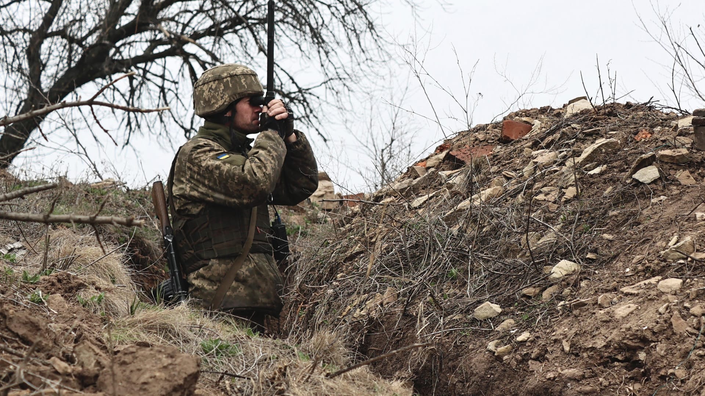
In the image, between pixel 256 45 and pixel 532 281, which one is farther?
pixel 256 45

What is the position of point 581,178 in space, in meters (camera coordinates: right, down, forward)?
(1.57, -0.13, 4.58)

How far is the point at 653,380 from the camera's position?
3.06 metres

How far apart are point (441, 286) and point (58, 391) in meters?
2.61

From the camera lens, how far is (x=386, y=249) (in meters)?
4.73

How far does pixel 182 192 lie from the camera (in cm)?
411

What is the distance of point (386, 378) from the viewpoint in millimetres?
3830

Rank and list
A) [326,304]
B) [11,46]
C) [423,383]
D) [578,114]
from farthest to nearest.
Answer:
[11,46] > [578,114] > [326,304] > [423,383]

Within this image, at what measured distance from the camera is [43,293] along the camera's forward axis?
3514 millimetres

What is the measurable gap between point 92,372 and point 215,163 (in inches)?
69.4

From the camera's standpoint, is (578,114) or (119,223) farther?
(578,114)

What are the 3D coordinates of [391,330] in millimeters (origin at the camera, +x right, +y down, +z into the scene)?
(236, 802, 4051)

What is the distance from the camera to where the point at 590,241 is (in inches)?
157

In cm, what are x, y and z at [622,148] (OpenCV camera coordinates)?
(191, -35, 471)

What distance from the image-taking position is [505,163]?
5383 mm

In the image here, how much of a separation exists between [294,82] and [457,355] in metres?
7.90

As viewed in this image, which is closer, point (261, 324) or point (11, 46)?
point (261, 324)

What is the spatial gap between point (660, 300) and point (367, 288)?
1896mm

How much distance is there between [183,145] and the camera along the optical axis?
13.9 feet

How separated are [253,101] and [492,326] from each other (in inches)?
81.5

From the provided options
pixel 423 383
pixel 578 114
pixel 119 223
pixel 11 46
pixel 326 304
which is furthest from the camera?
pixel 11 46

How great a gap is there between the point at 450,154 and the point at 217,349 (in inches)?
126

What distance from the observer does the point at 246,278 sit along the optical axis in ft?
13.5
